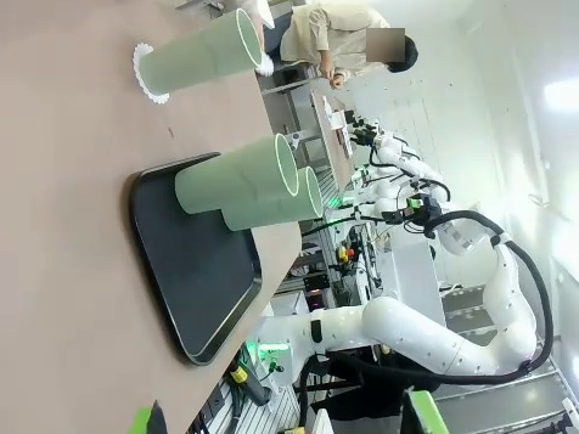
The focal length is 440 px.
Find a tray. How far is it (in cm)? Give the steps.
Pixel: (198, 271)
Endpoints: (167, 165), (230, 340)
Span in the image = √((230 - 167)² + (340 - 165)²) = 186 px
Physical span ≈ 26.5 cm
Depth = focal length × physical span / span in the image = 440 × 26.5 / 186 = 62.7 cm
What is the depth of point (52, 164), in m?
0.380
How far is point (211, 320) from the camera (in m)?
0.626
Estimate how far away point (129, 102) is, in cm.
52.4
